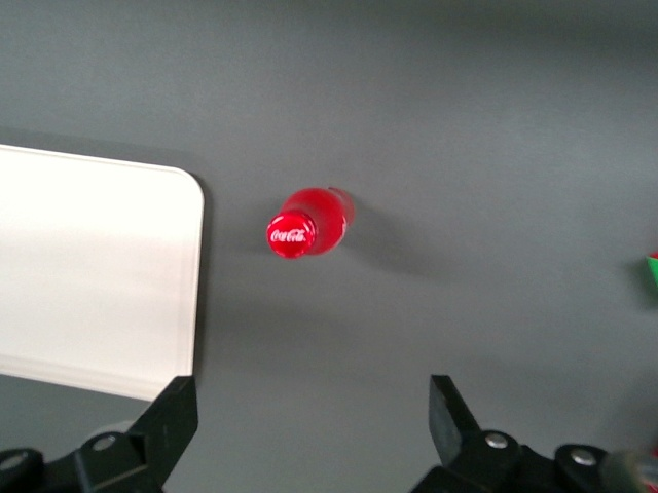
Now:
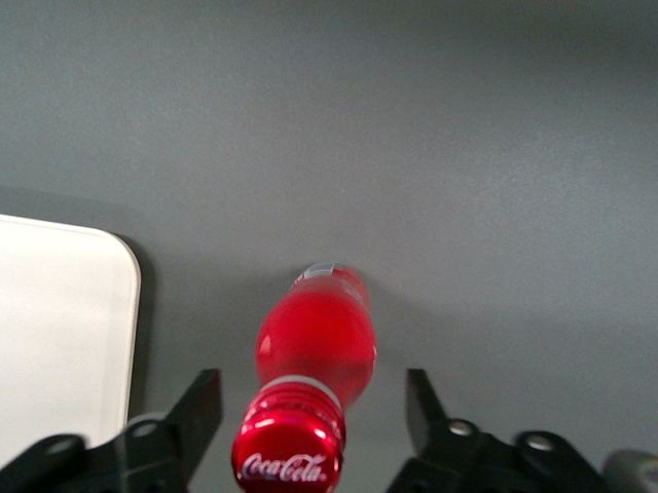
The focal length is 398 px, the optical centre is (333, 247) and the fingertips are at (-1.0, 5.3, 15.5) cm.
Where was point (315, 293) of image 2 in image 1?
[313, 191]
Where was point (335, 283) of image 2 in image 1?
[327, 191]
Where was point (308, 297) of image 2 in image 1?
[309, 192]
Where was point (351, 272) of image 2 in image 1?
[341, 191]
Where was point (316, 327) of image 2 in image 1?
[309, 201]
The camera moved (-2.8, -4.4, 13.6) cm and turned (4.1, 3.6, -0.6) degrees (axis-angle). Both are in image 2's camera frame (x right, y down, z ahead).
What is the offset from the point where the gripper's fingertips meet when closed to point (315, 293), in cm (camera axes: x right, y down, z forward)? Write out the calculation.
Same point in image 1: (313, 191)
Lens distortion: small
Without the rotation = (313, 191) rotated by (-4.1, -3.6, 0.6) degrees = (288, 219)
Parallax in y = 219 - 293 = -74 px
Pixels from centre = 219 - 247 = -28 px
Depth = (focal length · move down - pixels from centre · move ahead) / parallax = (398 · (-4.4) - (-28) · 13.6) / (-74) = (-1751.2 - (-380.8)) / (-74) = -1370.4 / (-74) = 18.5 cm
Right of the camera = (x - centre x) · depth / focal length = (315 - 333) · 18.5 / 398 = -0.8 cm
Down from the camera = (y - centre y) · depth / focal length = (293 - 247) · 18.5 / 398 = 2.1 cm
From the fingertips = (right, down, depth) - fingertips = (-0.8, 2.1, 18.5) - (-1.0, 5.3, 15.5) = (0.2, -3.2, 3.0) cm
Is that point where the fingertips would close? no
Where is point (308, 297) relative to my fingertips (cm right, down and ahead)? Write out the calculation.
Same point in image 1: (309, 192)
Lens distortion: small
Without the rotation = (309, 192) rotated by (-4.1, -3.6, 0.6) degrees = (284, 220)
Parallax in y = 220 - 297 = -77 px
Pixels from centre = 220 - 247 = -27 px
Depth = (focal length · move down - pixels from centre · move ahead) / parallax = (398 · (-4.4) - (-27) · 13.6) / (-77) = (-1751.2 - (-367.2)) / (-77) = -1384 / (-77) = 18.0 cm
Right of the camera = (x - centre x) · depth / focal length = (308 - 333) · 18.0 / 398 = -1.1 cm
Down from the camera = (y - centre y) · depth / focal length = (297 - 247) · 18.0 / 398 = 2.3 cm
From the fingertips = (right, down, depth) - fingertips = (-1.1, 2.3, 18.0) - (-1.0, 5.3, 15.5) = (-0.1, -3.0, 2.5) cm
Is that point where the fingertips would close? no
